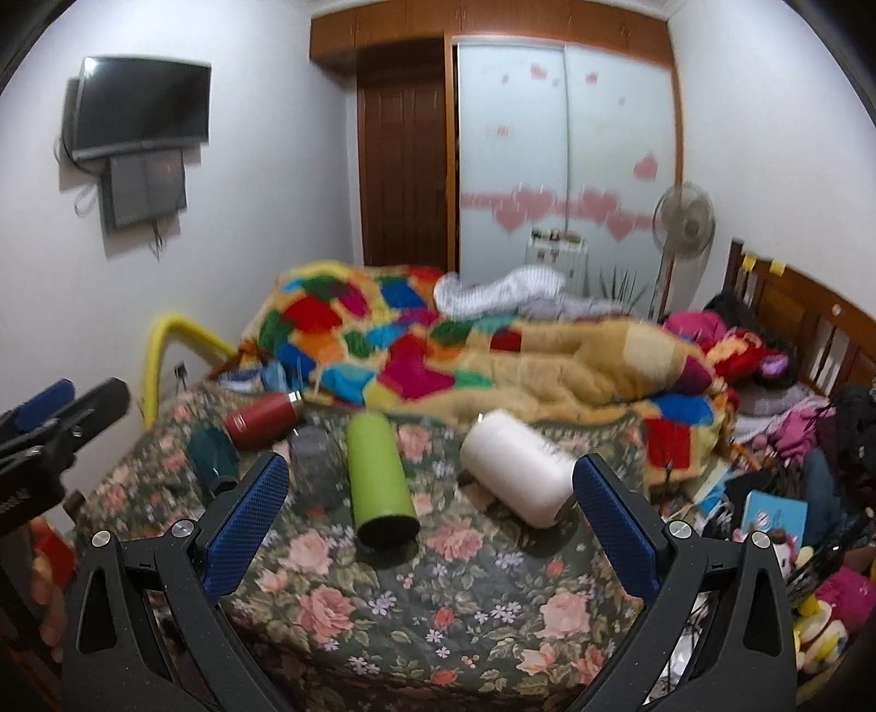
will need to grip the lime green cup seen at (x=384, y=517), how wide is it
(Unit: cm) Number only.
6.1

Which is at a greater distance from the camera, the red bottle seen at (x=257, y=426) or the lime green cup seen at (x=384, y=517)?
red bottle

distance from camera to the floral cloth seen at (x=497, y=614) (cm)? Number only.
25.4

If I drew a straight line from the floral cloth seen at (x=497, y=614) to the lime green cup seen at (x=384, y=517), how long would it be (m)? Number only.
0.149

